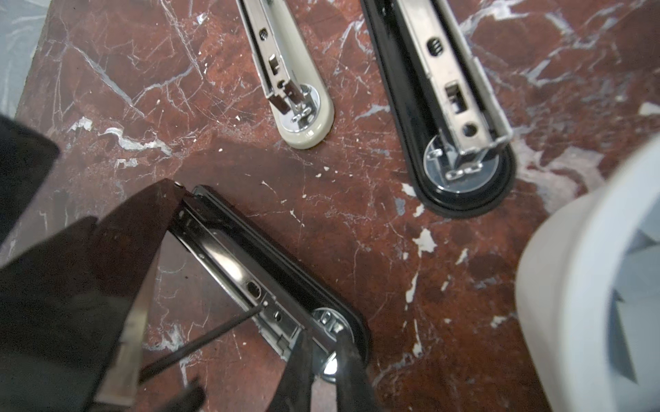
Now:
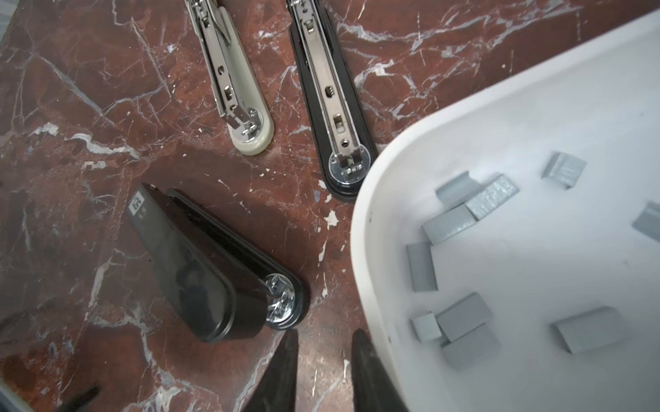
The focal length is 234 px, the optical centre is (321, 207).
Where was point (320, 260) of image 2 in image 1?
[408, 300]
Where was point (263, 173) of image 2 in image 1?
[320, 173]
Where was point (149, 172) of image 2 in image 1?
[182, 171]
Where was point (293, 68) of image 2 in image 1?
[358, 24]
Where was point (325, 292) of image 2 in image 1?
[417, 348]
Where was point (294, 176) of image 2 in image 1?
[365, 178]
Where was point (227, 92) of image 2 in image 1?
[272, 63]
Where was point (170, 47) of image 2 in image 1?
[200, 18]
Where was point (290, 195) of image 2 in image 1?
[359, 204]
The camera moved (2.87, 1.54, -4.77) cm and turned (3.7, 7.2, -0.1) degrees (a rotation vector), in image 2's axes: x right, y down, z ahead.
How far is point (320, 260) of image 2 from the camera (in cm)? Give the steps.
Same point in image 1: (408, 300)
Lens distortion: small
With the camera's turn undone = (408, 300) rotated by (-3.7, -7.2, 0.1) degrees = (378, 314)
Shift in x = 378 - 320 = 58 px
Pixels from centre = 378 - 321 = 57 px
Depth = (focal length · move right - pixels from centre · move ahead) / shift = (234 · 2.87 - 57 · (-4.77)) / 58 = (671.58 - (-271.89)) / 58 = 943.47 / 58 = 16.3 cm
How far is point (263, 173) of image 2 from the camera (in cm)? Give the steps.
Same point in image 1: (320, 173)
Lens distortion: small
With the camera's turn undone = (320, 173) rotated by (-3.7, -7.2, 0.1) degrees = (291, 188)
Shift in x = 291 - 263 = 28 px
Pixels from centre = 291 - 321 = -30 px
Depth = (focal length · move right - pixels from centre · move ahead) / shift = (234 · 2.87 - (-30) · (-4.77)) / 28 = (671.58 - 143.1) / 28 = 528.48 / 28 = 18.9 cm
